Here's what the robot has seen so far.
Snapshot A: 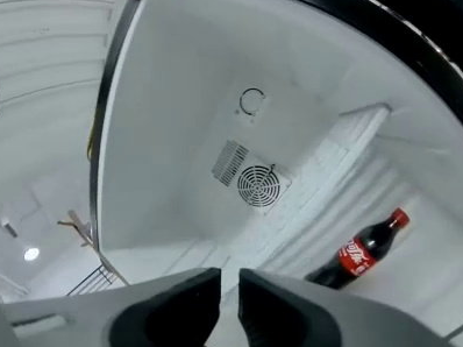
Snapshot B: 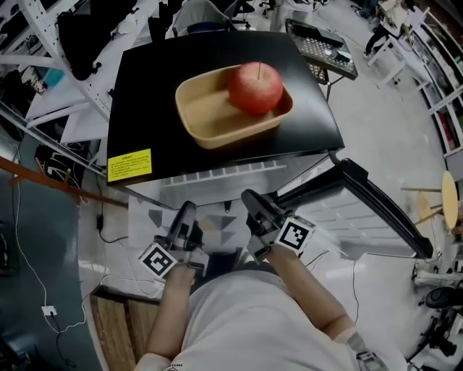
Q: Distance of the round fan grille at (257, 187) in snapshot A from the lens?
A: Roughly 32.7 centimetres.
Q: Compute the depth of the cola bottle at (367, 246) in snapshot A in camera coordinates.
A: Roughly 23.1 centimetres.
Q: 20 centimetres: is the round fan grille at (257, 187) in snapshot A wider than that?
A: No.
